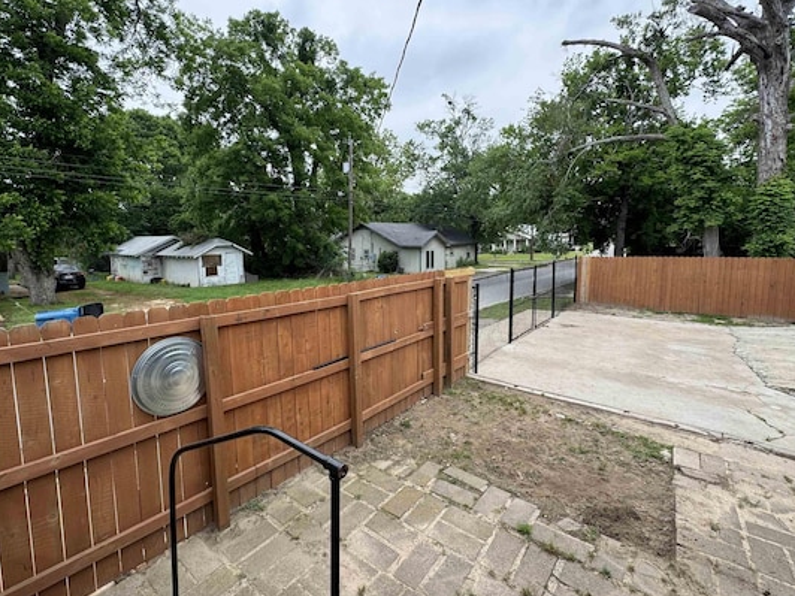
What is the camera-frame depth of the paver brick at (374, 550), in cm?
228.1
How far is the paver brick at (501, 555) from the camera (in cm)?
225.2
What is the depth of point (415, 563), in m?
2.174
